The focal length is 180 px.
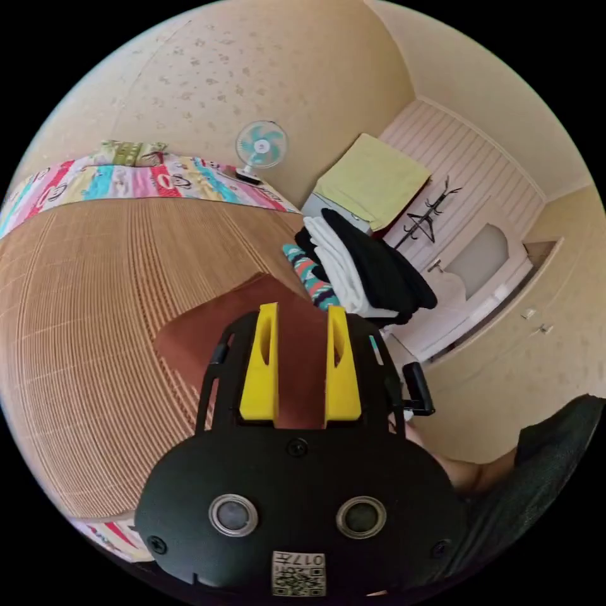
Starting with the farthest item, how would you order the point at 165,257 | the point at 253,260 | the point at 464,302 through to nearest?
the point at 464,302 → the point at 253,260 → the point at 165,257

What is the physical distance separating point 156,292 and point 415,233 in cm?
236.3

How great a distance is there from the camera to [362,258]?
441 mm

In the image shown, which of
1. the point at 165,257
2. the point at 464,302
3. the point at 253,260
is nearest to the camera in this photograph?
the point at 165,257

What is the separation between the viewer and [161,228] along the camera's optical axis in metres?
0.403

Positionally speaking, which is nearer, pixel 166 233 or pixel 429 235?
pixel 166 233

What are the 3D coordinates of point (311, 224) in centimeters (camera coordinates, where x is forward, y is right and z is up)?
(55.0, 1.9, 28.0)

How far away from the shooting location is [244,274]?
48.3cm

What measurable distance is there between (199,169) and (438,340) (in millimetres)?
3054

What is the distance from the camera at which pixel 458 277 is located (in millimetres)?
1611

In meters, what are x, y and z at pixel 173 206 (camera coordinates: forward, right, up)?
(0.494, -0.498, 0.387)

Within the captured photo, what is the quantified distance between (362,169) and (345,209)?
22.44 inches

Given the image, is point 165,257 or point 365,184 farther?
point 365,184

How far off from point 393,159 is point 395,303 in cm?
213.4

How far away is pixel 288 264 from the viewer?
0.640 meters

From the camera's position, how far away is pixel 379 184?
5.362 ft

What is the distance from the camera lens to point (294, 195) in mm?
1941

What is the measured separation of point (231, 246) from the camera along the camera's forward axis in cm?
53.2

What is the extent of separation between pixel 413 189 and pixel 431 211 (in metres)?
0.324

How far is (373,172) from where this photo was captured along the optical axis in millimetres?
1616

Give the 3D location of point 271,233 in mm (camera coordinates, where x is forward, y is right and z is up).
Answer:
(730, -148, 329)

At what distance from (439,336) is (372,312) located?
2.183m
